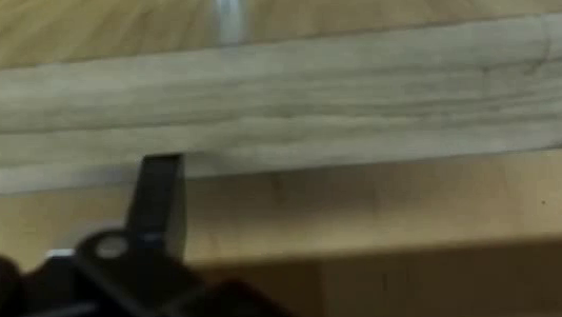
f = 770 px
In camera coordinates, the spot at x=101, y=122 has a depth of 5.9 inches.
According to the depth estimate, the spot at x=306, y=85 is 5.8 inches from the camera.
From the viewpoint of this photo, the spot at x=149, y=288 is 4.2 inches away.
